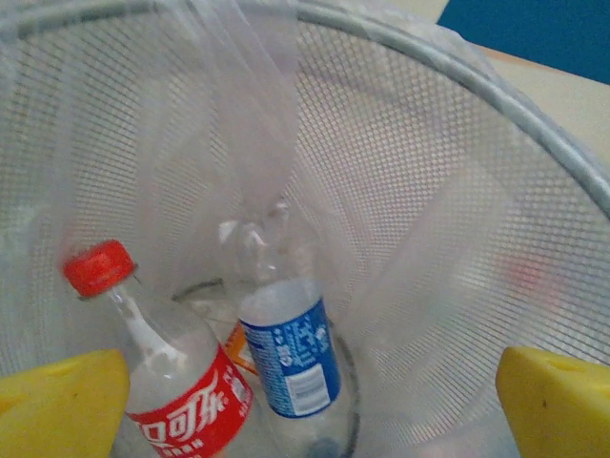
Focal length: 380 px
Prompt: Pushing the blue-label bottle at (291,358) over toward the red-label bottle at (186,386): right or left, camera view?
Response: Left

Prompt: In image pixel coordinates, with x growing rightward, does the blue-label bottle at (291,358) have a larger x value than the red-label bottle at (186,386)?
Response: Yes

